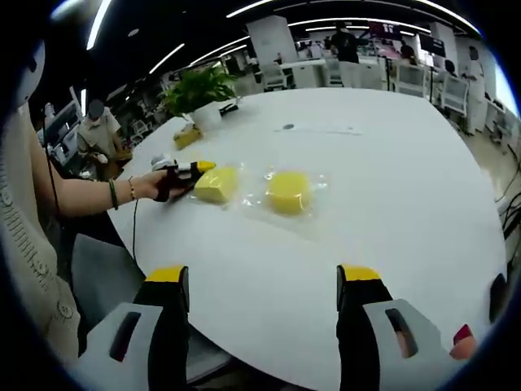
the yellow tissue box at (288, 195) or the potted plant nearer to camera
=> The yellow tissue box
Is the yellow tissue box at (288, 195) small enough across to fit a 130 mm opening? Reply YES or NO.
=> YES
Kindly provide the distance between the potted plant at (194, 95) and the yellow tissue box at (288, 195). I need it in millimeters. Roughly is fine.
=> 635 mm
